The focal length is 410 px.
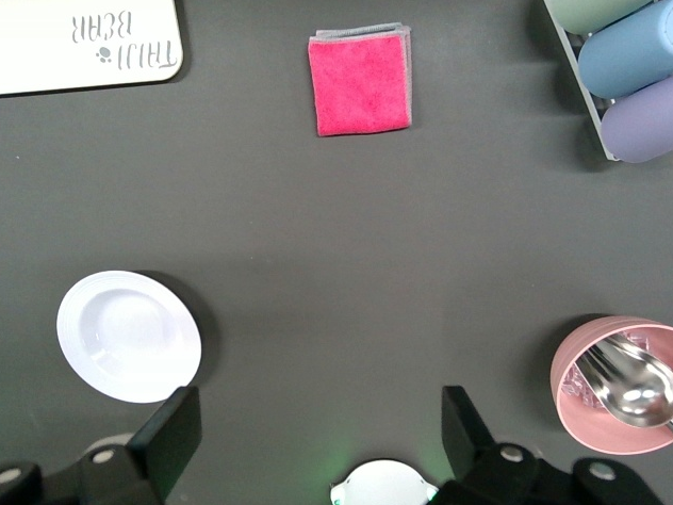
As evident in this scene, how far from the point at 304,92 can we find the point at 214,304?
0.333 m

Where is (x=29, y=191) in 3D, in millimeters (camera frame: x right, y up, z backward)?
(-446, 89, -598)

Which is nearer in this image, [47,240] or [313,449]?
[47,240]

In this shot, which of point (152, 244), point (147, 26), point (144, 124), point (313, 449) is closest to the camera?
point (147, 26)

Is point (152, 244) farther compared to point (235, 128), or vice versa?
point (152, 244)

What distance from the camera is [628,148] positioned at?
0.452 meters

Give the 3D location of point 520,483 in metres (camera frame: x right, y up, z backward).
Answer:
(0.042, -0.053, -0.093)

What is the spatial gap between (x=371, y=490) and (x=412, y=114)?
56.7 centimetres

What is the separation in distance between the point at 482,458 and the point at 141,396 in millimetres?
663

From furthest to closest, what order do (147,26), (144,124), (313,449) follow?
(313,449), (144,124), (147,26)

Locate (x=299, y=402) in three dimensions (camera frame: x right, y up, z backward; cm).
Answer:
(-5.9, -24.1, -66.2)

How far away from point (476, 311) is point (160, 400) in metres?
0.501

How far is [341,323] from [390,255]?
12.8cm

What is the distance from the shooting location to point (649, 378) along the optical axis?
532 millimetres

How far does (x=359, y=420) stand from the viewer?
0.662 m

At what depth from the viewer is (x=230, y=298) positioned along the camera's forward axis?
62.3 centimetres

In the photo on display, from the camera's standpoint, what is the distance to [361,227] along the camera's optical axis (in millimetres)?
576

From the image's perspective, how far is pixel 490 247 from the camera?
22.45 inches

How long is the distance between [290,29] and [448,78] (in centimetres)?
20.7

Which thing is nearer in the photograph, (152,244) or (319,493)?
(152,244)

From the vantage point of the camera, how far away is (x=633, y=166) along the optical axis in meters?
0.527

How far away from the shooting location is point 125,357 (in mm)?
648

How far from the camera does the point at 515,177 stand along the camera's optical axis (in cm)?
54.2
